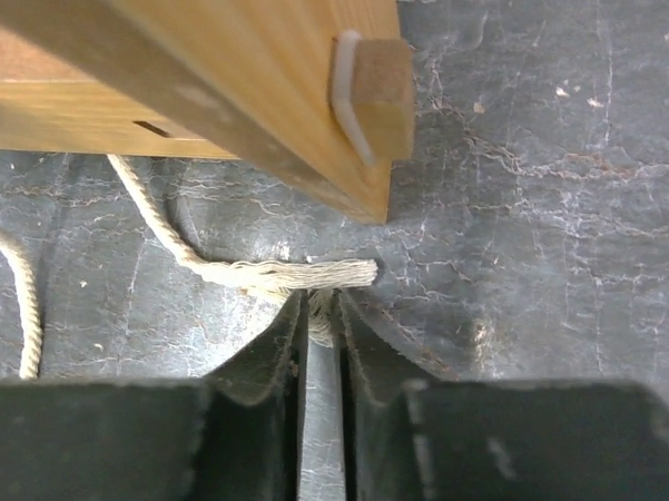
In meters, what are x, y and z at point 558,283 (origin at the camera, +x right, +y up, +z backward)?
(0.072, -0.011, -0.140)

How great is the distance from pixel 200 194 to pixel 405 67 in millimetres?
122

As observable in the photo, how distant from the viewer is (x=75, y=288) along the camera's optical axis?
0.177 m

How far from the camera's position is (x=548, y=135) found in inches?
5.59

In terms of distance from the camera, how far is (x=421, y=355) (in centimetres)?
14.8

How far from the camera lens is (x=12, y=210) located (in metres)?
0.184

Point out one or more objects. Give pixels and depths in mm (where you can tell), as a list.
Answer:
- cord (251,275)
- bed (228,48): 36 mm

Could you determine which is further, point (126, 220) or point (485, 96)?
point (126, 220)

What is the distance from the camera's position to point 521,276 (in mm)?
142

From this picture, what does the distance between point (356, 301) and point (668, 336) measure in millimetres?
96

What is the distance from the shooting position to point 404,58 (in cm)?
6.1

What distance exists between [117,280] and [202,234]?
4.1 centimetres

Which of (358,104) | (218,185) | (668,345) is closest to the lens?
(358,104)

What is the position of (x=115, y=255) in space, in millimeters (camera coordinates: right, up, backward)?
(-89, -2, -173)

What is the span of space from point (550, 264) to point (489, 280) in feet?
0.064

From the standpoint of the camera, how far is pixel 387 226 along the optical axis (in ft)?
0.497

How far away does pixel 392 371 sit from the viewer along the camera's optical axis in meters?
0.083
